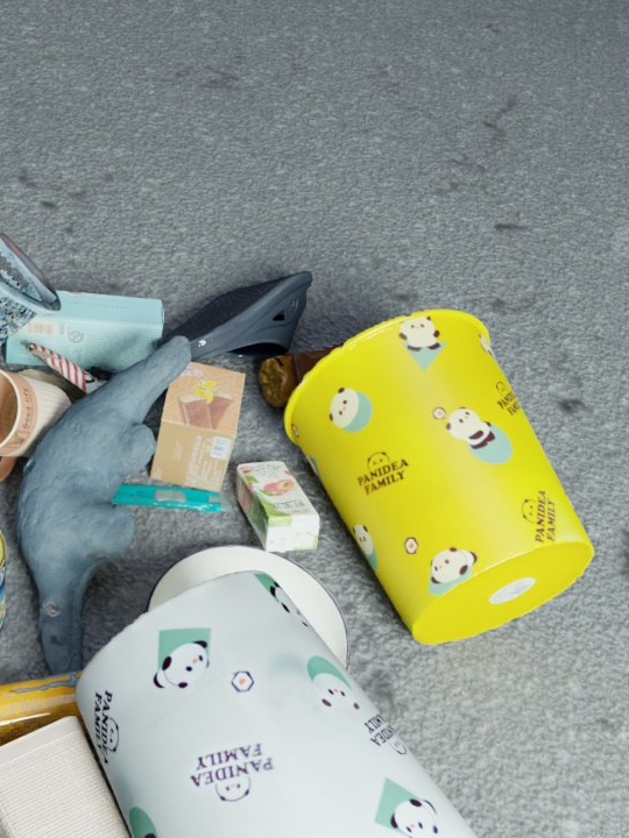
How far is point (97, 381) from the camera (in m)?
1.171
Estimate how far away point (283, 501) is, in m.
1.044
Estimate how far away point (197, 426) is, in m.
1.079
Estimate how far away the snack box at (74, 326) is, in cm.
119.8
